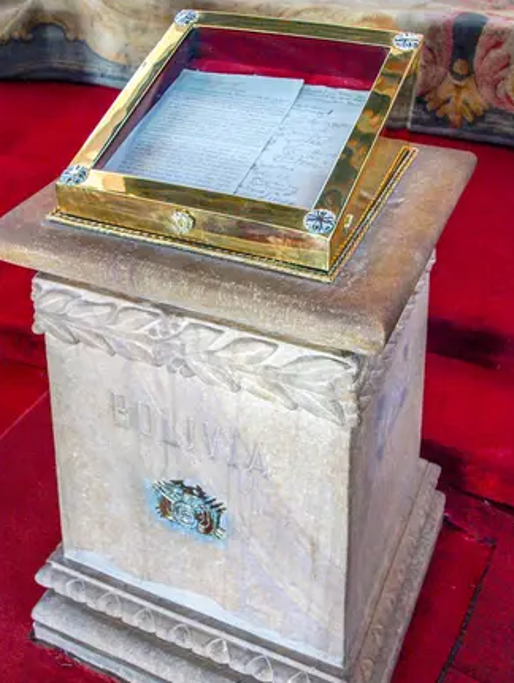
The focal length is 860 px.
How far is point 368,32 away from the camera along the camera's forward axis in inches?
49.2

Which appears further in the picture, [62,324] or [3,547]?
[3,547]

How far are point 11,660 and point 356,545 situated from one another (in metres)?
0.66

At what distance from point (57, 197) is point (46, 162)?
1521 millimetres

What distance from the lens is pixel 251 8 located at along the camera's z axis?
2.80 meters

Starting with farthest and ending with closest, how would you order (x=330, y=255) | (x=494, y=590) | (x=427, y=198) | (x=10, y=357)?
(x=10, y=357), (x=494, y=590), (x=427, y=198), (x=330, y=255)

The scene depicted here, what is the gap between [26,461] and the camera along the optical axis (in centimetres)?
189

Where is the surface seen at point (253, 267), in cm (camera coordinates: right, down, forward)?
(-1, -9, 109)

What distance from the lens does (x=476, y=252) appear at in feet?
6.89

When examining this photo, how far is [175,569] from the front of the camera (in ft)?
4.61

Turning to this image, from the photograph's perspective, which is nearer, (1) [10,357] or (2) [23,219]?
(2) [23,219]

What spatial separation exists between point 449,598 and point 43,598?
2.44 feet

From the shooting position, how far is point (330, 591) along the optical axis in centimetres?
127

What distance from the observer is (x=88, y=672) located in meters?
1.48

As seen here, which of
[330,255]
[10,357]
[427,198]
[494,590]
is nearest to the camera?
[330,255]

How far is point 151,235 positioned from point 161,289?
93mm

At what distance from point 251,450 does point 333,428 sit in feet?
0.47

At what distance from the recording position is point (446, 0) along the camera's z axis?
2796mm

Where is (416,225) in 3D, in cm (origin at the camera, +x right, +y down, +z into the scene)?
(22, -16, 118)

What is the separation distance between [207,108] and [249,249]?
29 cm

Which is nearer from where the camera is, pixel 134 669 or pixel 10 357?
pixel 134 669

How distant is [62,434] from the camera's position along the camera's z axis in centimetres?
139

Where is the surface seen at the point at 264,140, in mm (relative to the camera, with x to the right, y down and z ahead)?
(9, -277, 1195)
